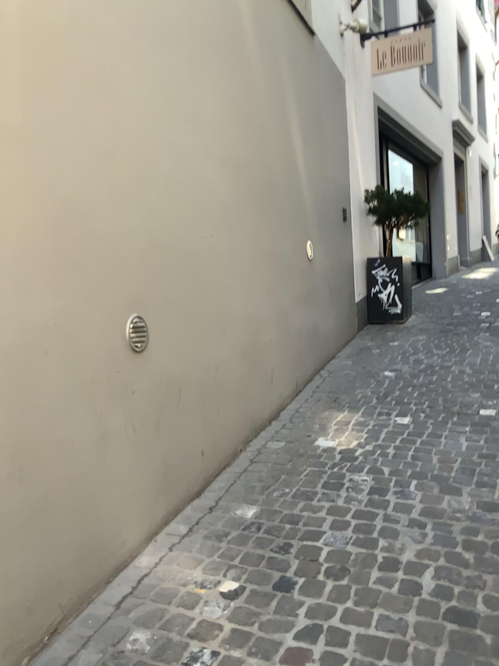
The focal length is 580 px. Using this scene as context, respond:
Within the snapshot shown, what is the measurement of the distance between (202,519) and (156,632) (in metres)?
0.70

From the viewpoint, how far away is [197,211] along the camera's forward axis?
2.88m

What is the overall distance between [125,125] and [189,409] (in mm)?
1270

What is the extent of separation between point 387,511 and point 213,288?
4.49ft

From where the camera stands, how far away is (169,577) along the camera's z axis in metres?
2.12

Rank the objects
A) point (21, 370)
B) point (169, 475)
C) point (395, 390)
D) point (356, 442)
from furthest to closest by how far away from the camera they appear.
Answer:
point (395, 390) > point (356, 442) > point (169, 475) > point (21, 370)

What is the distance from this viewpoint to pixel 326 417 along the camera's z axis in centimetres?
367

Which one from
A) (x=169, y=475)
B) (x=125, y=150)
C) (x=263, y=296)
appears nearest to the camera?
(x=125, y=150)

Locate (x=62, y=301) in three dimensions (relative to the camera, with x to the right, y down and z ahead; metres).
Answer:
(-0.62, -0.10, 1.95)

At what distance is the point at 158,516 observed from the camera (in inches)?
96.9

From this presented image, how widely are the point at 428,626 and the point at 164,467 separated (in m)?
1.22

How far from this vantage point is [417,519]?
92.6 inches

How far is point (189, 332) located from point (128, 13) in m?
1.36

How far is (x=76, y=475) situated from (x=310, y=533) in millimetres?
950

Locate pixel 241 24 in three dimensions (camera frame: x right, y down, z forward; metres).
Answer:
(-0.05, -1.86, 3.51)

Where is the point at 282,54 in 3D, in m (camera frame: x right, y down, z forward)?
(0.24, -2.05, 4.28)

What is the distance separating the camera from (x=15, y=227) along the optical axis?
1.75 metres

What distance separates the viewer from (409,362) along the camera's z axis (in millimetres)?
4727

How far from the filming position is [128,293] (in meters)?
2.31

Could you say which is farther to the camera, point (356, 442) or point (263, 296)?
point (263, 296)

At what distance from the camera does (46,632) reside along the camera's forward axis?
1832mm

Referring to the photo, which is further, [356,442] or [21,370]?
[356,442]

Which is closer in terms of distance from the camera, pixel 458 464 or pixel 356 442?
pixel 458 464
